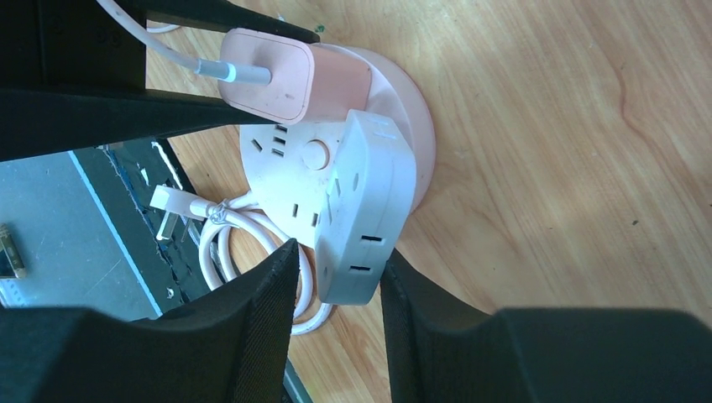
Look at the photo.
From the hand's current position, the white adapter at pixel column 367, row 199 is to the right.
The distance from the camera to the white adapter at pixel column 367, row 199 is 10.6 cm.
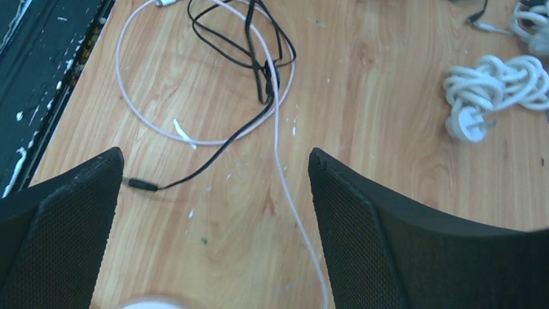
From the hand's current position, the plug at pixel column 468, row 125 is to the right.
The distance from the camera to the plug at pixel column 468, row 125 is 32.7 cm.
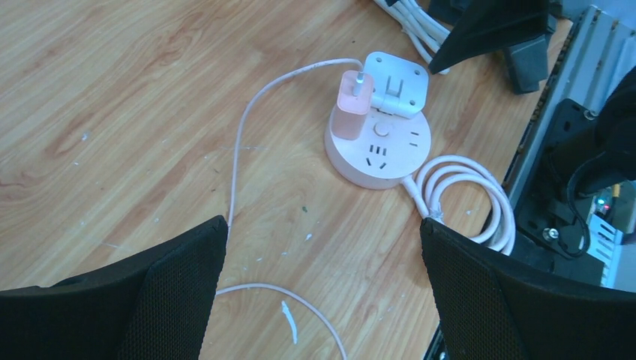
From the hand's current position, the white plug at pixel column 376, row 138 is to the right.
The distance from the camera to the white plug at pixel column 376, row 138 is 30.3 cm.
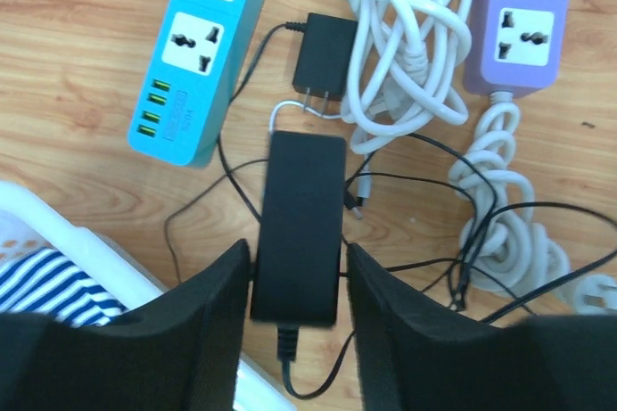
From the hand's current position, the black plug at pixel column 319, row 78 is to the right.
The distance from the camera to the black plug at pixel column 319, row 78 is 25.1 cm.
